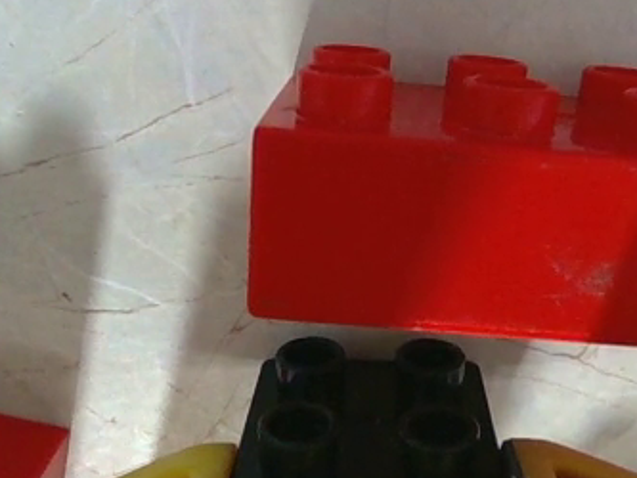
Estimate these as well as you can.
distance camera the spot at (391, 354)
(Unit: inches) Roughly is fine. Maybe 4 inches.
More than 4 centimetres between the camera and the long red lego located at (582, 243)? Yes.
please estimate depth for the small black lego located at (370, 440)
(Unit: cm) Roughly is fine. 9 centimetres or so.
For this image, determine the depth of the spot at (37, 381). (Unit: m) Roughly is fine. Roughly 0.12 metres.
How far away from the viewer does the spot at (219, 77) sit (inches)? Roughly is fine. Looks like 4 inches.
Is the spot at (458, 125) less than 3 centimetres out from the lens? No.
